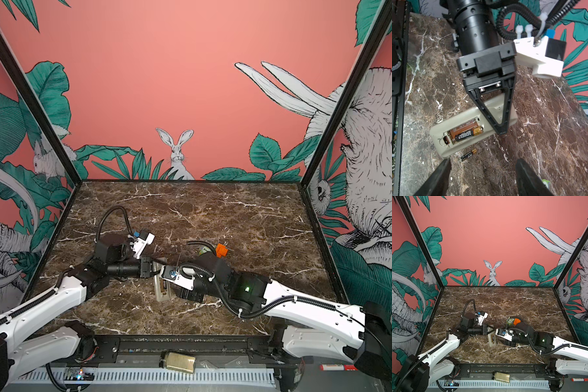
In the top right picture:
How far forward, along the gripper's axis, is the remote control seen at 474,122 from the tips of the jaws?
About 7.1 centimeters.
